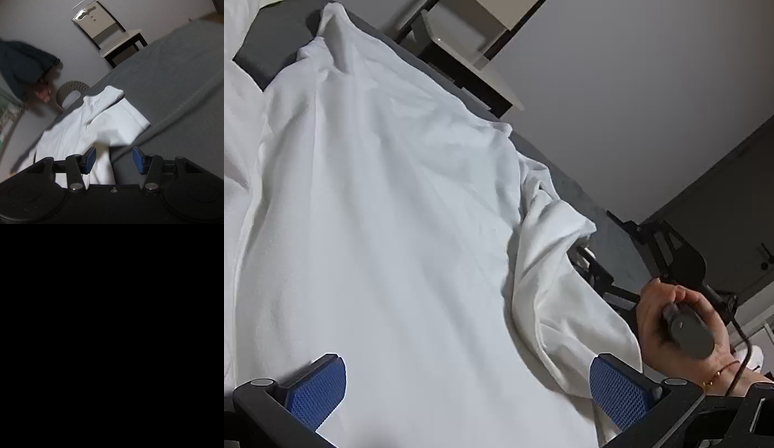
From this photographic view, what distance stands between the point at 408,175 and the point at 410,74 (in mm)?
211

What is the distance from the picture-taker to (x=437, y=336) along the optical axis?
0.217m

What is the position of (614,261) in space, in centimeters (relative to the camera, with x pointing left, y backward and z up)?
(-18.4, -64.5, -5.7)

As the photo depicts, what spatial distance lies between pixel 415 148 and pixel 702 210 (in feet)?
8.408

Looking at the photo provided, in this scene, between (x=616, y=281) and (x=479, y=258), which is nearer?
(x=479, y=258)

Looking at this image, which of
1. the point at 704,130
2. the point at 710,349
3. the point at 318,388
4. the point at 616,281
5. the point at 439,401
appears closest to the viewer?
the point at 318,388

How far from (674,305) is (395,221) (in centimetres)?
27.0

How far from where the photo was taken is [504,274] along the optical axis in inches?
12.57

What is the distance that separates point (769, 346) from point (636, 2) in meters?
1.708

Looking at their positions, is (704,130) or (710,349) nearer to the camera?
(710,349)

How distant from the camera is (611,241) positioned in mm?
729

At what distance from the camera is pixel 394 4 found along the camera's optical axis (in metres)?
1.418

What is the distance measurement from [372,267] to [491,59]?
157.1cm

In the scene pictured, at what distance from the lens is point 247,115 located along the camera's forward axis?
18.2cm

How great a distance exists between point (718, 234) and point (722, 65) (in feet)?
3.378

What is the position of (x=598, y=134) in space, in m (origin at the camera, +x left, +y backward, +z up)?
(-0.525, -2.121, 0.473)

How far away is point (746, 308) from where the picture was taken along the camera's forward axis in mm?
2091

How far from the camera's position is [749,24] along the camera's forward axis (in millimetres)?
1852

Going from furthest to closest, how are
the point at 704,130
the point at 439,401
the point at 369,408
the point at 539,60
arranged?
1. the point at 704,130
2. the point at 539,60
3. the point at 439,401
4. the point at 369,408

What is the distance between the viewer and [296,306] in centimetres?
14.8

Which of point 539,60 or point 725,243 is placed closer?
point 539,60

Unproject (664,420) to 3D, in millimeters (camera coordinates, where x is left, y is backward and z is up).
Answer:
(-36, -77, -41)

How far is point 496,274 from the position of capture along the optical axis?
1.025 ft
